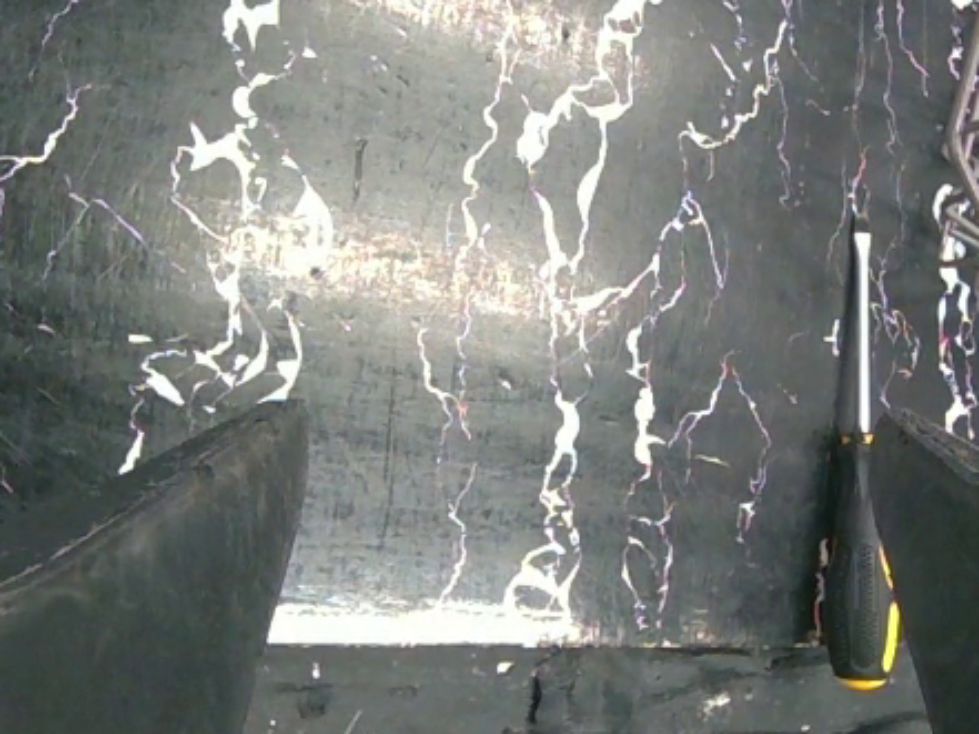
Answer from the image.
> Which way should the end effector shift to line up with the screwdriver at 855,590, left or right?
Going by the photo, right.
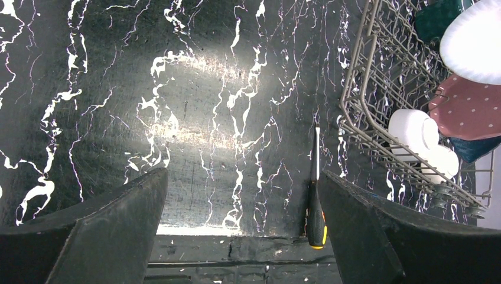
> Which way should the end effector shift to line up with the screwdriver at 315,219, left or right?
Going by the photo, right.
